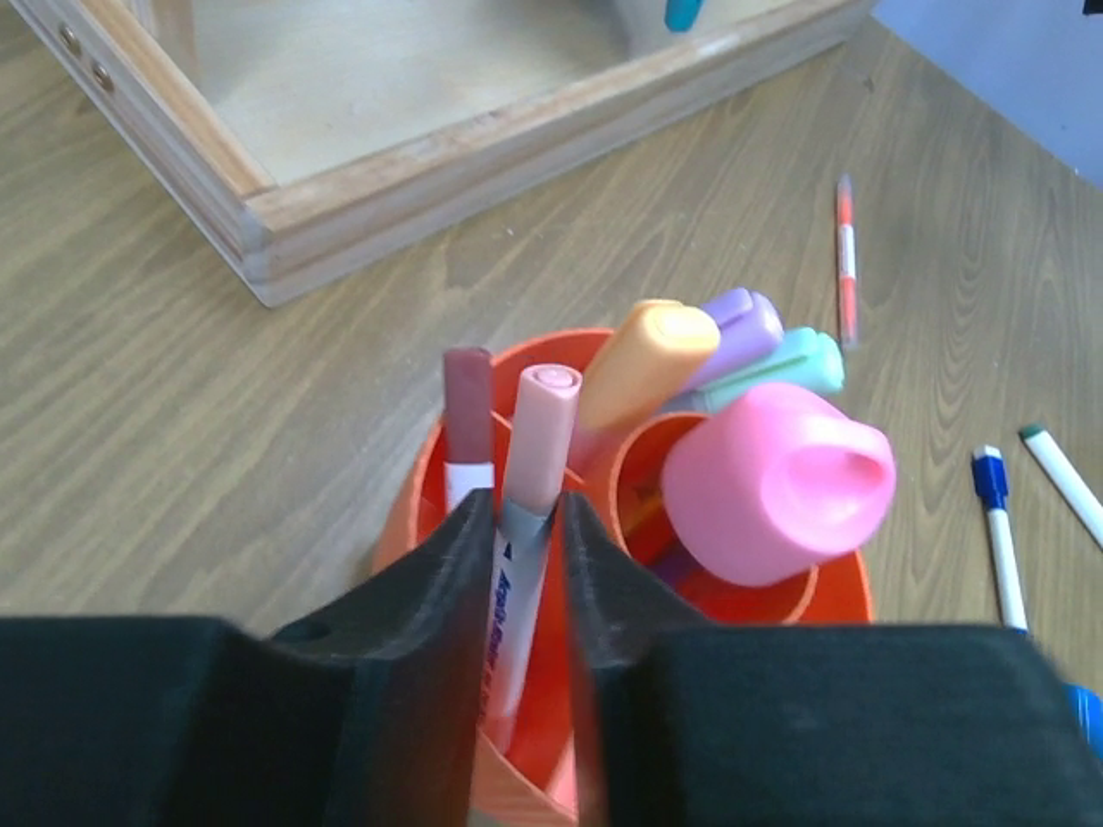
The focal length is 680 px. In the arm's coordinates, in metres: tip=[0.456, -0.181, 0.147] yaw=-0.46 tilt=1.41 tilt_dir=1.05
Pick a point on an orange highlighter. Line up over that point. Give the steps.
Orange highlighter: pixel (664, 340)
Where the gripper would land: (527, 506)
Gap right in the image ~ 0.027 m
Gap up in the image ~ 0.037 m
Image right, in the arm's axes = (cos(yaw), sin(yaw)) = (cos(-0.46), sin(-0.46)) = (0.896, -0.444)
Image up, in the arm's axes = (-sin(yaw), cos(yaw)) = (0.444, 0.896)
Move = gap right * image right + gap up * image up = 0.027 * (0.896, -0.444) + 0.037 * (0.444, 0.896) = (0.041, 0.021) m
New position = tip + move = (0.456, -0.181) + (0.041, 0.021) = (0.497, -0.160) m
Length of the move = sqrt(0.041**2 + 0.021**2) = 0.046 m
Already lined up (within 0.02 m)? 0.046 >= 0.02, so no
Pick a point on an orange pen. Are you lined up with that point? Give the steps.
Orange pen: pixel (845, 198)
Where the gripper would land: (527, 506)
Gap right in the image ~ 0.259 m
Gap up in the image ~ 0.308 m
Image right, in the arm's axes = (cos(yaw), sin(yaw)) = (cos(-0.46), sin(-0.46)) = (0.896, -0.444)
Image up, in the arm's axes = (-sin(yaw), cos(yaw)) = (0.444, 0.896)
Move = gap right * image right + gap up * image up = 0.259 * (0.896, -0.444) + 0.308 * (0.444, 0.896) = (0.369, 0.161) m
New position = tip + move = (0.456, -0.181) + (0.369, 0.161) = (0.825, -0.020) m
Length of the move = sqrt(0.369**2 + 0.161**2) = 0.403 m
Lined up (within 0.02 m)? 0.403 >= 0.02, so no
